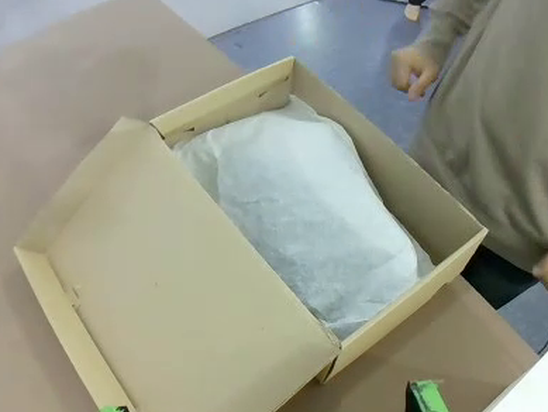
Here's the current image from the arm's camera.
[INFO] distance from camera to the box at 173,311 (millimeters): 487
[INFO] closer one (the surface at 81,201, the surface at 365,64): surface at 81,201
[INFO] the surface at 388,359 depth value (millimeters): 535
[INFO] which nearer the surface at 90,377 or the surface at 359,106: surface at 90,377
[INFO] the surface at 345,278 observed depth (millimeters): 513
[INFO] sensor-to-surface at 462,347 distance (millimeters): 545
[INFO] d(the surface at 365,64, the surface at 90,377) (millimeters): 2112
